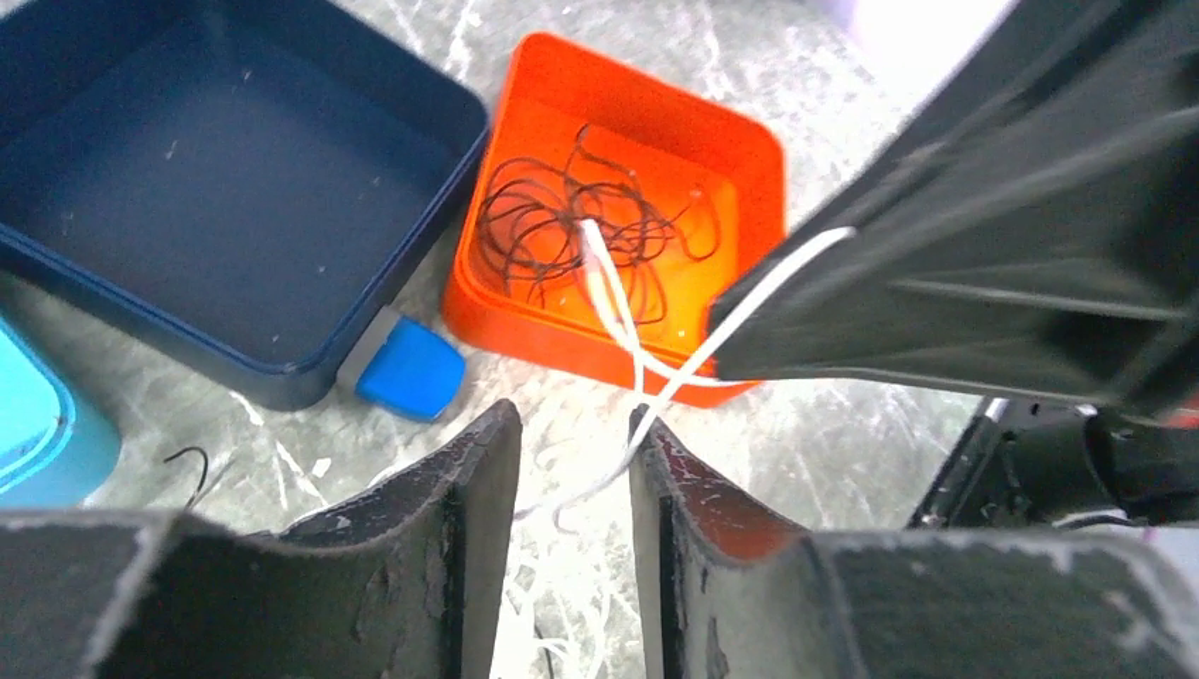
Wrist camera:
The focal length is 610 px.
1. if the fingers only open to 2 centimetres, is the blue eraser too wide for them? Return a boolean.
True
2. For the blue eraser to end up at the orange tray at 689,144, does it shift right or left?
right
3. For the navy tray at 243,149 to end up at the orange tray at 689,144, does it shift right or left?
right
